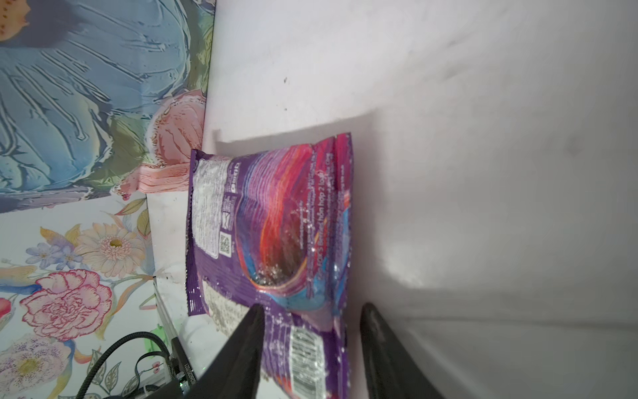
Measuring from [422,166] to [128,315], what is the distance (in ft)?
2.501

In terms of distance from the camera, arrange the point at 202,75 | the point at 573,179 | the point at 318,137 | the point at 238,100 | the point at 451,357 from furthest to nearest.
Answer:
the point at 202,75, the point at 238,100, the point at 318,137, the point at 451,357, the point at 573,179

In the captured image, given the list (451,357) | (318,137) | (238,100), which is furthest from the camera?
(238,100)

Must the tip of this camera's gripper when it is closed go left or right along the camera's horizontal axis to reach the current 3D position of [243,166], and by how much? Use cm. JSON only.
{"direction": "left", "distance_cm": 3.3}

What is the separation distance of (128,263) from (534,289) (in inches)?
28.24

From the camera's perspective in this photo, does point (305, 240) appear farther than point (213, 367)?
Yes

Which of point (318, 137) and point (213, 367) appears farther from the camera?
point (318, 137)

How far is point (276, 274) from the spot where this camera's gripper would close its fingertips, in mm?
21

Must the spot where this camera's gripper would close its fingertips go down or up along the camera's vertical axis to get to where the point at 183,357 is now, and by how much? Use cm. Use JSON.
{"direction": "down", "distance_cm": 22.1}

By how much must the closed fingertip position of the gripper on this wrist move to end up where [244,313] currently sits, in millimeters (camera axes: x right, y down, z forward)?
(-33, 9, 20)

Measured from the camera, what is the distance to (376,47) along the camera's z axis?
0.075 m

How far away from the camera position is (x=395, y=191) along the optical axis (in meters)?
0.080

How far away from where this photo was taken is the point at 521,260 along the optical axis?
5.8 centimetres

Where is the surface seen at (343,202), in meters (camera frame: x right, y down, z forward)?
(0.012, 0.004, 0.080)

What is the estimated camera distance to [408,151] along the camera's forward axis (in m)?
0.075

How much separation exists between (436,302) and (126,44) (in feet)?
0.654

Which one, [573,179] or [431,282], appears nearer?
[573,179]

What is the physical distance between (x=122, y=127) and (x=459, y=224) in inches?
7.80

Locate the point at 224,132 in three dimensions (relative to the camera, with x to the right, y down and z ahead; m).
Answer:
(-0.068, -0.042, 0.178)

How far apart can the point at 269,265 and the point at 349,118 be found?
0.067 metres

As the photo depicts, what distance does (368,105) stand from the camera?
0.081 metres

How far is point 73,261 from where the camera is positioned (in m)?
0.481

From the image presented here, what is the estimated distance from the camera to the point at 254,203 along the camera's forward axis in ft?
0.350

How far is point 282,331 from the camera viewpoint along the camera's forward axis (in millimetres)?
95

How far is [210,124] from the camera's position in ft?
0.645

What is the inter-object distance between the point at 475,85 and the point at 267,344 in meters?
0.119

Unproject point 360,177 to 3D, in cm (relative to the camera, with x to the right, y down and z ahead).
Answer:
(2.0, -0.4, 9.0)
